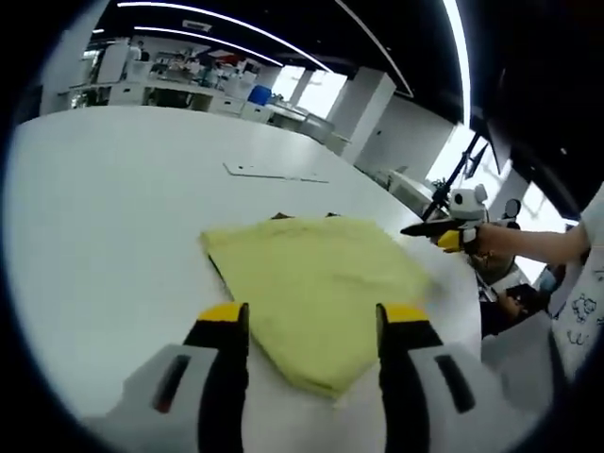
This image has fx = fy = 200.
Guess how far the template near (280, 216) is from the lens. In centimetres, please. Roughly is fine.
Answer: About 30 cm.
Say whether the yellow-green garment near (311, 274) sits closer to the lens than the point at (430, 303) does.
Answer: Yes.
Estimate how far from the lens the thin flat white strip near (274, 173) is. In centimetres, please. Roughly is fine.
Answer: About 43 cm.
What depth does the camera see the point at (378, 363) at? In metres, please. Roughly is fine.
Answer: About 0.16 m.
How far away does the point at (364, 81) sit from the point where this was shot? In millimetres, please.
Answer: About 3666 mm.
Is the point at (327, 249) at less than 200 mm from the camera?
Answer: No.
